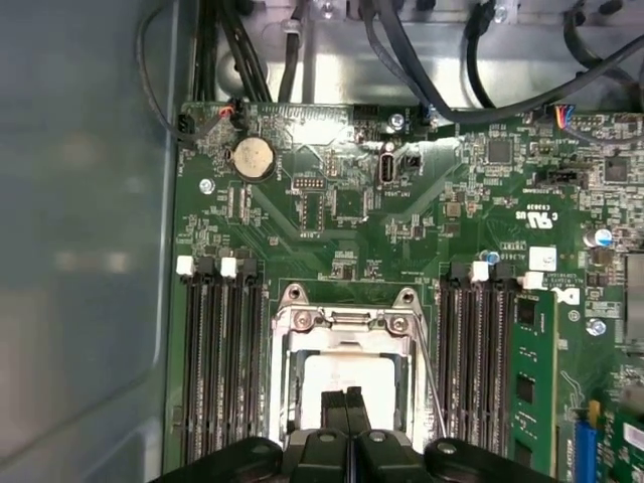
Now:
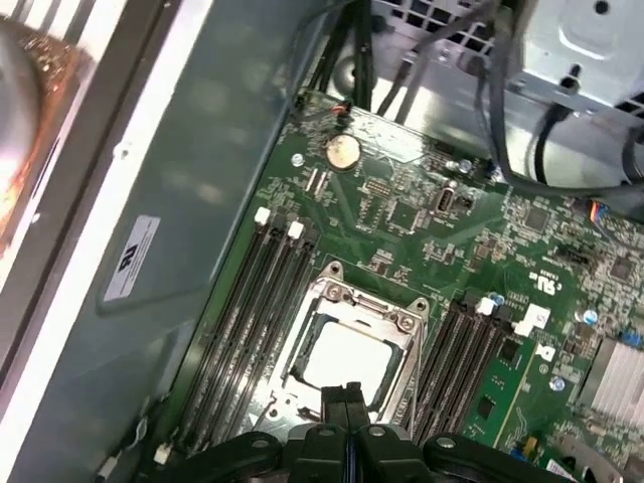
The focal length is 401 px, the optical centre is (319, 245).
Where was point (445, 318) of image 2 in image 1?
[440, 301]
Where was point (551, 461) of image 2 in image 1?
[627, 425]
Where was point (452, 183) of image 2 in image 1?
[388, 146]
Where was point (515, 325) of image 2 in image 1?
[522, 279]
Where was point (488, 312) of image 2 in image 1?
[485, 276]
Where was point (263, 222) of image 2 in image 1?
[189, 273]
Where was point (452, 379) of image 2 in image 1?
[475, 368]
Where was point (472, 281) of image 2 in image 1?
[455, 247]
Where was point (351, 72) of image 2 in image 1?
[234, 68]
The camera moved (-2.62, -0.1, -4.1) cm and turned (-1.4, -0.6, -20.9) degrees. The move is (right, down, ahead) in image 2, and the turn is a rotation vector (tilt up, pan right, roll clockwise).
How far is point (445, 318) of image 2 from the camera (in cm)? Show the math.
Match in image 1: (440, 301)
Lens distortion: small
Without the rotation = (440, 301) rotated by (1.4, 0.6, 20.9) degrees = (418, 332)
Shift in x = 418 − 445 = -27 px
Pixels from centre = 418 − 319 = 99 px
Depth = (focal length × move right − pixels from centre × move ahead) / shift = (401 × (-2.62) − 99 × (-4.1)) / (-27) = (-1050.62 − (-405.9)) / (-27) = -644.72 / (-27) = 23.9 cm
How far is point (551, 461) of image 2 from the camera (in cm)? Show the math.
Match in image 1: (627, 425)
Lens distortion: small
Without the rotation = (627, 425) rotated by (1.4, 0.6, 20.9) degrees = (547, 512)
Shift in y = 512 − 461 = 51 px
Pixels from centre = 512 − 245 = 267 px
Depth = (focal length × move down − pixels from centre × move ahead) / shift = (401 × (-0.1) − 267 × (-4.1)) / 51 = (-40.1 − (-1094.7)) / 51 = 1054.6 / 51 = 20.7 cm
